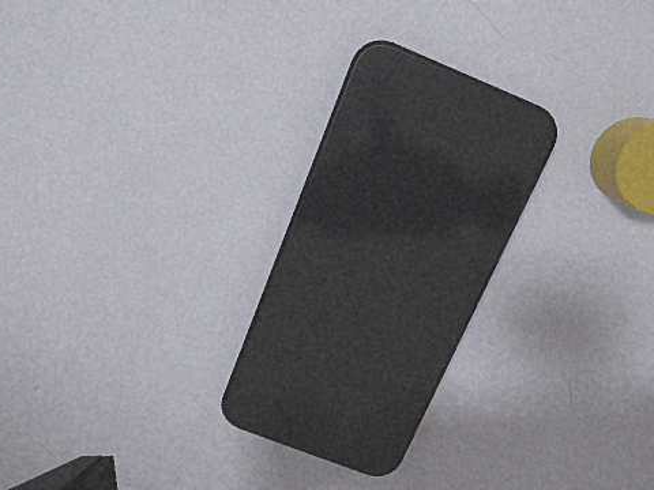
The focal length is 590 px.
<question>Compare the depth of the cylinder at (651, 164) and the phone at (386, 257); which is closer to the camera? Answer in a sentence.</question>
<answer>Weighing the cylinder at (651, 164) against the phone at (386, 257) for camera distance, the nearer is the cylinder.</answer>
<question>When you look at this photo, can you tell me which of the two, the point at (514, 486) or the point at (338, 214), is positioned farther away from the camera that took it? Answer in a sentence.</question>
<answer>Checking the point at (514, 486) against the point at (338, 214), the farther from the camera turns out to be the point at (514, 486).</answer>
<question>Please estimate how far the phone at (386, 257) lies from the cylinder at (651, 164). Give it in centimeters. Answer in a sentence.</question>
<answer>The 3D distance between the phone at (386, 257) and the cylinder at (651, 164) comes to 9 cm.</answer>
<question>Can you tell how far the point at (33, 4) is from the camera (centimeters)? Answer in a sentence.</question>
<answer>Relative to the camera, the point at (33, 4) sits at a depth of 21 cm.</answer>
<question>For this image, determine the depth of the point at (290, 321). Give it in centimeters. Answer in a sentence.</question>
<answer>In this image, the depth of the point at (290, 321) is roughly 22 cm.</answer>
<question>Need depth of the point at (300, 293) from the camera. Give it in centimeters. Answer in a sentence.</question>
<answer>Measured from the camera, the point at (300, 293) is 21 cm away.</answer>
